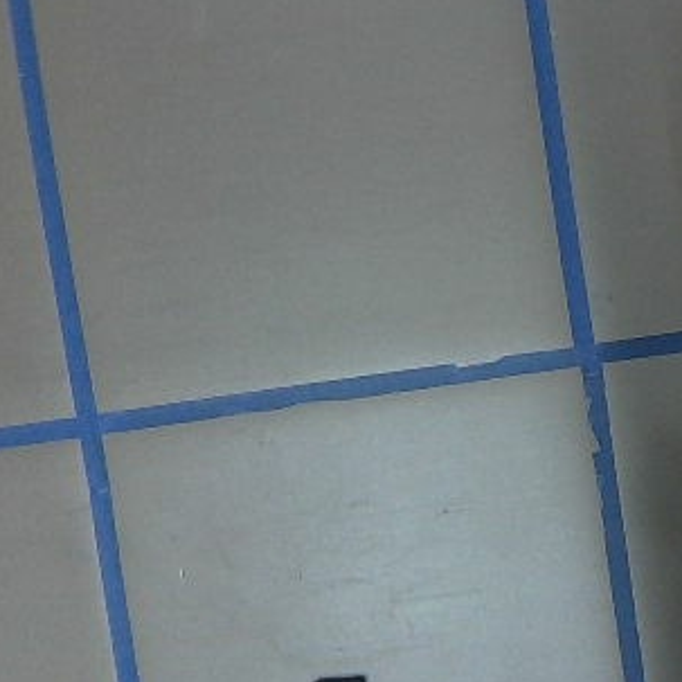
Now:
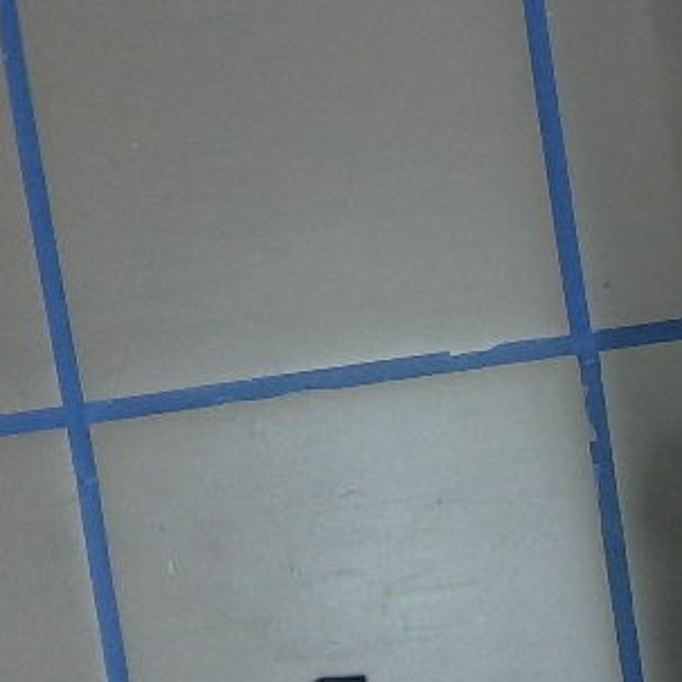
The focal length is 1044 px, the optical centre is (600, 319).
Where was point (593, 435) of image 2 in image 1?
[595, 446]
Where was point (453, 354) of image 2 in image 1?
[459, 366]
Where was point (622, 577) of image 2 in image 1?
[624, 586]
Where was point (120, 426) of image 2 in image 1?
[132, 437]
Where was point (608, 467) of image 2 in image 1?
[611, 477]
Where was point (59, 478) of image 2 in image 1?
[72, 487]
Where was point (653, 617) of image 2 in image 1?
[655, 626]
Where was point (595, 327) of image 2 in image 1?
[598, 340]
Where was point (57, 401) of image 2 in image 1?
[70, 412]
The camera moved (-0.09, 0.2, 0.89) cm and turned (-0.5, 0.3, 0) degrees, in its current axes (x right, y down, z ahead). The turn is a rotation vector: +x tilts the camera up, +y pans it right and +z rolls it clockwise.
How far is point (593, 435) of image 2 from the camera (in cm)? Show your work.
In image 1: (595, 446)
Lens distortion: small
Corrected for the turn = (595, 446) rotated by (0.5, -0.3, 0) degrees = (590, 437)
Parallax in x = 590 - 593 = -3 px, too small to triangulate
Depth by eye ≈ 49.1 cm
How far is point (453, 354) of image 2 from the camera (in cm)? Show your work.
In image 1: (459, 366)
Lens distortion: small
Corrected for the turn = (459, 366) rotated by (0.5, -0.3, 0) degrees = (453, 357)
Parallax in y = 357 - 354 = 3 px, too small to triangulate
Depth by eye ≈ 48.8 cm
